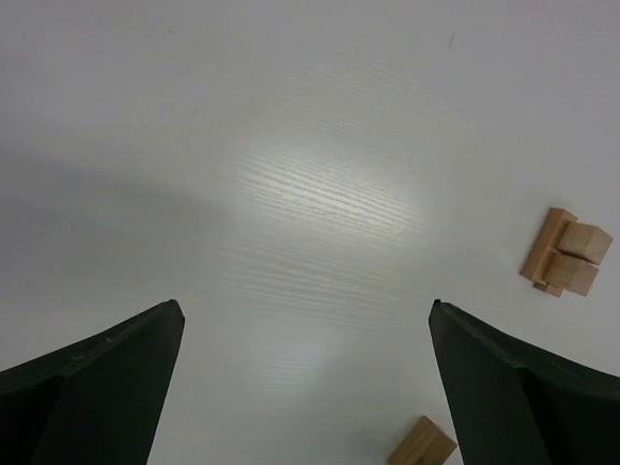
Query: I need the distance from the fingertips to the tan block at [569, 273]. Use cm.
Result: 34.6
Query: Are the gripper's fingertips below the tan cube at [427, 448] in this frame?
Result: no
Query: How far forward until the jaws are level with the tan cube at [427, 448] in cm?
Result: 3.3
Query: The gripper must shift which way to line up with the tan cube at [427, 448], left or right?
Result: right
